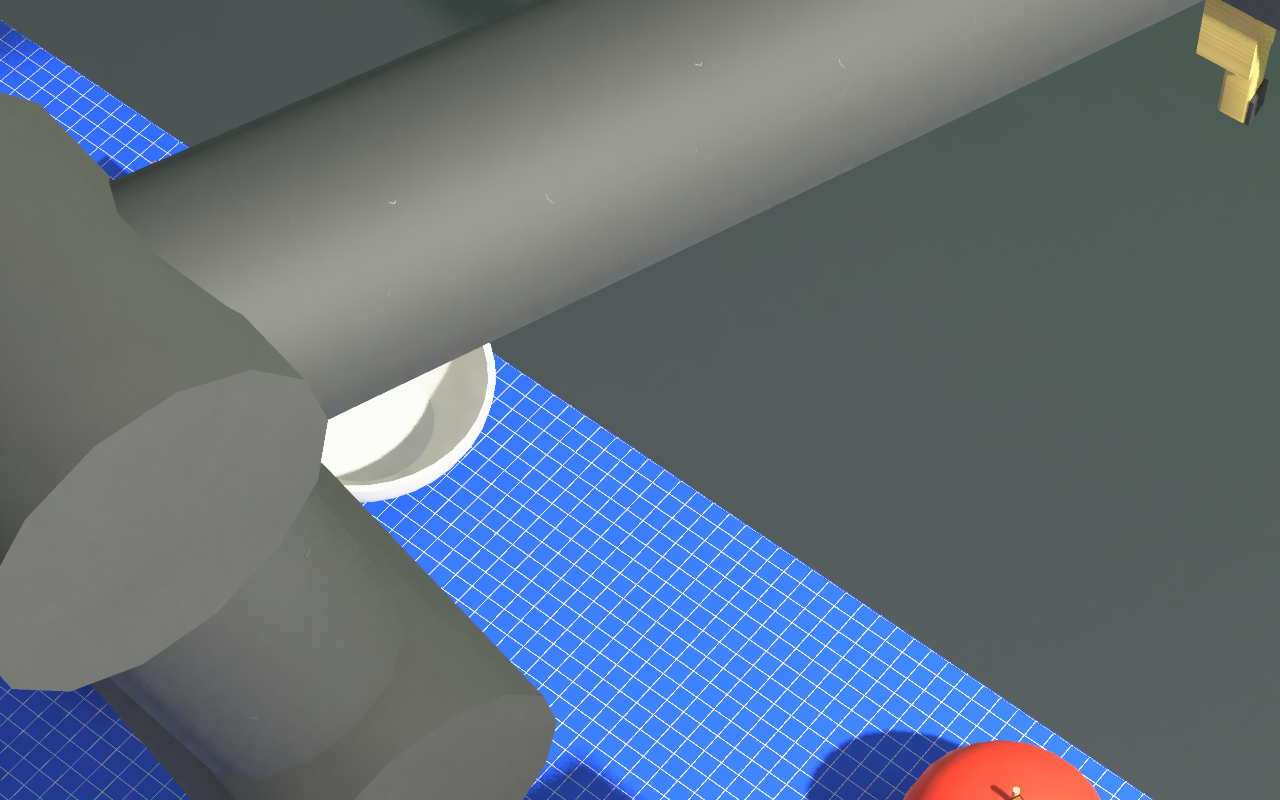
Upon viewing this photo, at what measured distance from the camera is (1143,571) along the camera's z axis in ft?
6.811

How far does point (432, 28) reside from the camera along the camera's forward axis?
7.565ft

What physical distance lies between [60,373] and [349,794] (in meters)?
0.259

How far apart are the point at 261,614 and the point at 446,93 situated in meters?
0.159

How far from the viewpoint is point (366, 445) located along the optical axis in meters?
1.376

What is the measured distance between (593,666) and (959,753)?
0.528 ft

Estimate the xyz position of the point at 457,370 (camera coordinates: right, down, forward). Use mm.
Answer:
(-73, -12, 1385)

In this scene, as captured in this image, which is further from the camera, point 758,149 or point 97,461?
point 758,149

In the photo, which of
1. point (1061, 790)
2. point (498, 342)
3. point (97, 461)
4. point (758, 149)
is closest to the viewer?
point (97, 461)

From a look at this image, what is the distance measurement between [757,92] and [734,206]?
0.112ft

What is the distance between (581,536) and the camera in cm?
135.9

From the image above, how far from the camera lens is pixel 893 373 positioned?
2154mm

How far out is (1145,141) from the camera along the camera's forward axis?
226.2cm

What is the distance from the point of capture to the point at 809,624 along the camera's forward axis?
1.338 meters

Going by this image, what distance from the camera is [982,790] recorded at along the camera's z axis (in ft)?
3.993

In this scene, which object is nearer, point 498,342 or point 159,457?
point 159,457

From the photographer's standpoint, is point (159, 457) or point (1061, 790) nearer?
point (159, 457)

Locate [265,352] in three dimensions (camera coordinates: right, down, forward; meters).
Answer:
(-0.092, -0.012, 0.851)

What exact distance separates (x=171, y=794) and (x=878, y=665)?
0.898ft

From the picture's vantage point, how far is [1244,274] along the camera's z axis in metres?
2.202

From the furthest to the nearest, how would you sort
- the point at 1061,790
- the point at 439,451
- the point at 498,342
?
the point at 498,342 → the point at 439,451 → the point at 1061,790

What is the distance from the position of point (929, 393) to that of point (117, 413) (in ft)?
4.485

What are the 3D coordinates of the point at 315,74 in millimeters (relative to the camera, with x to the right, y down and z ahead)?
(-215, -215, 2282)
